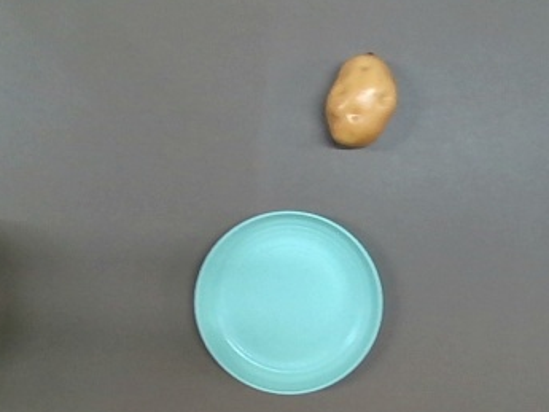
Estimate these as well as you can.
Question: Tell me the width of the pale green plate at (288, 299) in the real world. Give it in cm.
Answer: Somewhere near 20.0 cm.

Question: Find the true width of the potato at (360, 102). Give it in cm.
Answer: Best guess: 7.1 cm.

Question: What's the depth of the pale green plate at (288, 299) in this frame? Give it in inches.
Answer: Approximately 26.2 in.

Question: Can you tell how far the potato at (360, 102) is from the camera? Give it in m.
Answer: Somewhere near 0.598 m.

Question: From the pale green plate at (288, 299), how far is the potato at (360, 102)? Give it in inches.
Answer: Straight line: 8.7 in.

